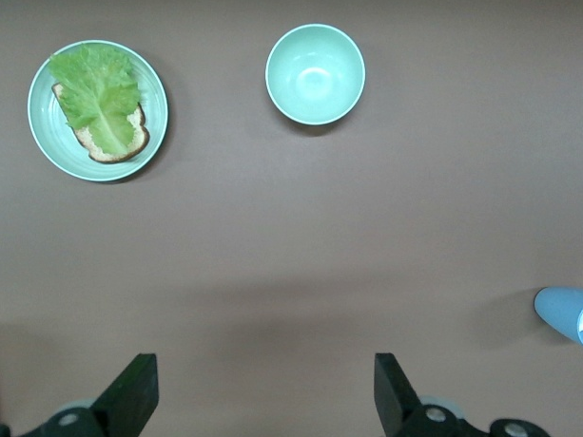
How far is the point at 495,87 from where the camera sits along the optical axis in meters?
0.55

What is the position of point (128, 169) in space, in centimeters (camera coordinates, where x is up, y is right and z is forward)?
(7.2, -23.9, 53.9)

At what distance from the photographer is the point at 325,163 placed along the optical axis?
1.825 feet

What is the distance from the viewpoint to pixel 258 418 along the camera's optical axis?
22.67 inches

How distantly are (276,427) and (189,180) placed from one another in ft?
1.35

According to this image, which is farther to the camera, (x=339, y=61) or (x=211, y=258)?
(x=211, y=258)

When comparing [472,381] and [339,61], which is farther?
[472,381]

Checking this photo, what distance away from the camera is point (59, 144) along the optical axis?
53.5cm

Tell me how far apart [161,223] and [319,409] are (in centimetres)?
38.1

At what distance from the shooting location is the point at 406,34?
1.796ft

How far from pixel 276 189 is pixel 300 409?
1.144 ft

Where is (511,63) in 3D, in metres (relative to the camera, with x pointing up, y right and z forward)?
(0.233, 0.329, 0.552)

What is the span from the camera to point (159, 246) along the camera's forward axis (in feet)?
1.83

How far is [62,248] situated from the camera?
55.7cm

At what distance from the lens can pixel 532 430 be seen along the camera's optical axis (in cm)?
9.3

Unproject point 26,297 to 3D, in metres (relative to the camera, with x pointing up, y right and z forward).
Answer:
(-0.122, -0.409, 0.560)

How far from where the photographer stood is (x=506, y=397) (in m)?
0.58

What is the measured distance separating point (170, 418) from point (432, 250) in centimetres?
48.7

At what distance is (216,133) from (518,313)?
0.54 metres

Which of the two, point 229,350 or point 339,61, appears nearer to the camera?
point 339,61

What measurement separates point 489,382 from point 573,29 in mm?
552
